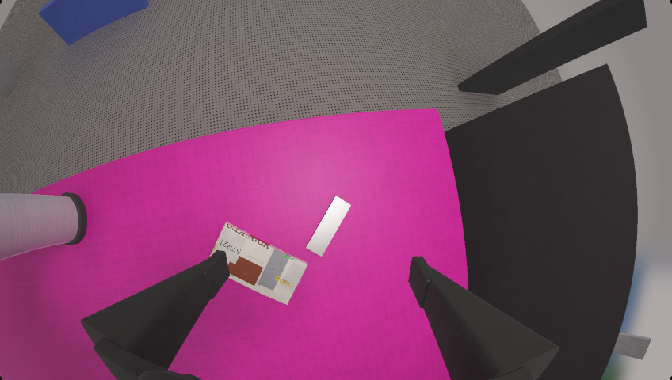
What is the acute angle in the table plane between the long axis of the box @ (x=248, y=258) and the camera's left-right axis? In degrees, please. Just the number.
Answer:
27
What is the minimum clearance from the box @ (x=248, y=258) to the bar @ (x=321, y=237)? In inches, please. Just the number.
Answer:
0.7
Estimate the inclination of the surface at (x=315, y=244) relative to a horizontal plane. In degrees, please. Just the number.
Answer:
0
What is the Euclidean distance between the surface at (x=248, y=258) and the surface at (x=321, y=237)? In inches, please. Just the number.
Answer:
4.2
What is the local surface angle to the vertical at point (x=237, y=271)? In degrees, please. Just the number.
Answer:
90
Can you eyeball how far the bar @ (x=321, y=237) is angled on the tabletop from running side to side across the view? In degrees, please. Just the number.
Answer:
59
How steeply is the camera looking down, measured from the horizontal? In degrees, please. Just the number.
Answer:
75
